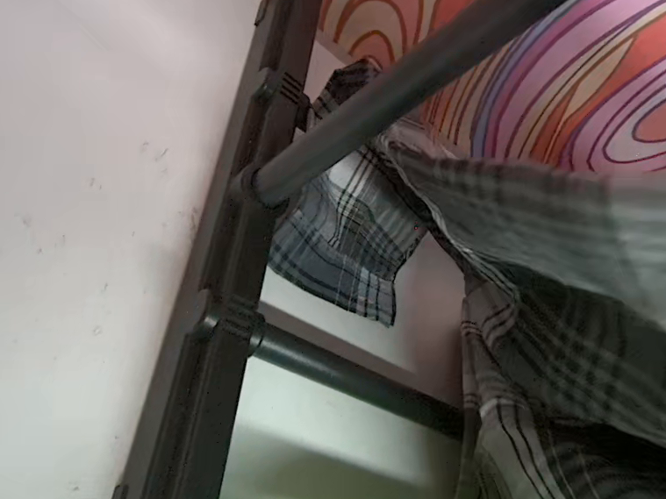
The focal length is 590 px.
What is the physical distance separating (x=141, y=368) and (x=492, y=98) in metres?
0.419

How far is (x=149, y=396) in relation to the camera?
303 mm

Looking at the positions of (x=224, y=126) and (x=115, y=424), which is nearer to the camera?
(x=115, y=424)

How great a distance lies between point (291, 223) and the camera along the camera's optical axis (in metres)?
0.379

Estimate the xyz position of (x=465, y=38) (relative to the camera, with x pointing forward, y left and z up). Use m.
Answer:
(0.235, -0.056, 0.083)

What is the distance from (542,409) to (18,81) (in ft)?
1.031

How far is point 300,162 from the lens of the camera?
0.315 m

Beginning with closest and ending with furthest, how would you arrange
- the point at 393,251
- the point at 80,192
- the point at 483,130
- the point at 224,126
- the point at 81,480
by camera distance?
the point at 81,480, the point at 80,192, the point at 224,126, the point at 393,251, the point at 483,130

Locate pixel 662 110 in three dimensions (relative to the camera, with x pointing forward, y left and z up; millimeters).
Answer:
(559, -336, 133)

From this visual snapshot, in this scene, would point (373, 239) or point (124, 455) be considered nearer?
point (124, 455)

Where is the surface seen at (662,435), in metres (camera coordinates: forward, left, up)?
(0.253, -0.147, -0.077)

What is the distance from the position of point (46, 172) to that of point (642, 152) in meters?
0.570

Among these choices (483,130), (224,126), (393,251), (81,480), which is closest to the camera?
(81,480)

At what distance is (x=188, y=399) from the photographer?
0.293m

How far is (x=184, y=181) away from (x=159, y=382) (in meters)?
0.115

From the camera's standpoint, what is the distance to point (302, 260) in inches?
15.32

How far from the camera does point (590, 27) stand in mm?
497

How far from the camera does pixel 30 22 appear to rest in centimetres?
32.7

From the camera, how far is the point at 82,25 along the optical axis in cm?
34.7

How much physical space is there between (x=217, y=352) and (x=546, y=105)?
0.428 metres

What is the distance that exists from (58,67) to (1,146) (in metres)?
0.057

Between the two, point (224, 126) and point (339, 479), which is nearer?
point (339, 479)

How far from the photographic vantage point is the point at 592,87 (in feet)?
1.793
